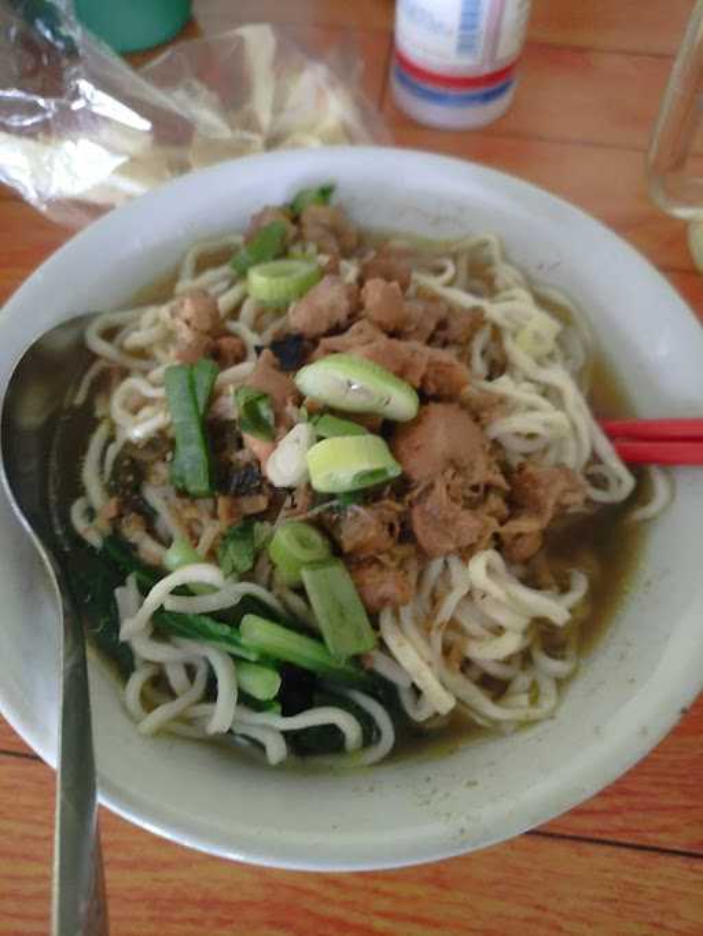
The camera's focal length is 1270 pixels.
1. Quick one: is the noodle soup under 8 centimeters wide? Return a boolean.
False
2. How far should the jaws open to grab the sliced scallion at <359, 387>, in centimeters? Tell me briefly.
About 1.5 centimeters, judging by the image.
3. The sliced scallion at <359, 387>, length end to end, in centimeters? Tell me briefly.
3.4 centimeters or so.
4. What's the physical length of the chopped green onion at <187, 433>, in centimeters? Tell me briefly.
About 3.7 centimeters, I think.
